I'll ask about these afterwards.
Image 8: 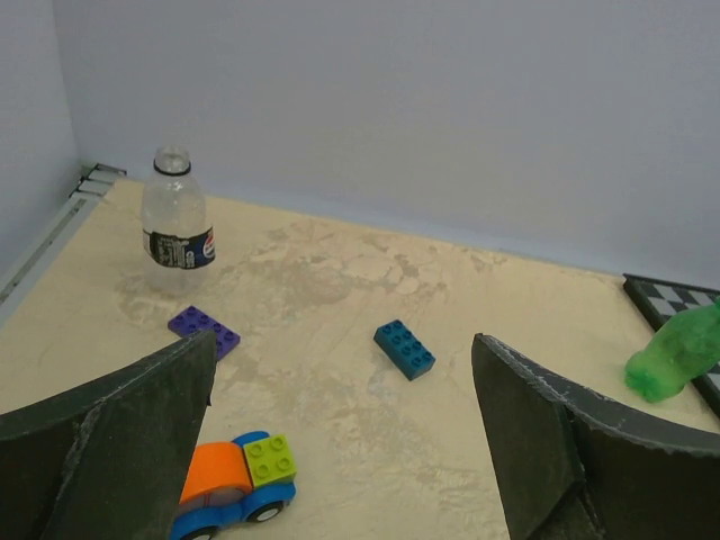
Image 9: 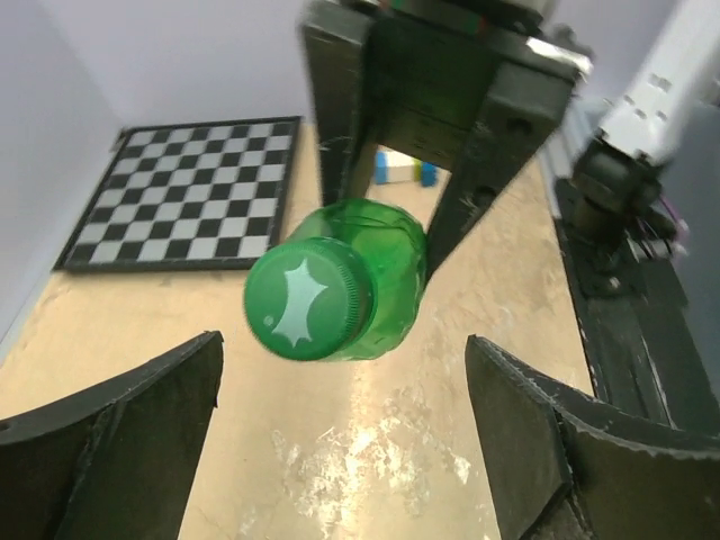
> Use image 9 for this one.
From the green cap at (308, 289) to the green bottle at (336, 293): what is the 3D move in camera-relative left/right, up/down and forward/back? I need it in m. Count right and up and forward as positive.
0.006, -0.001, 0.000
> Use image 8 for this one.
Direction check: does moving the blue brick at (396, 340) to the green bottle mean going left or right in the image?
right
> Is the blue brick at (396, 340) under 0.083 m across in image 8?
yes
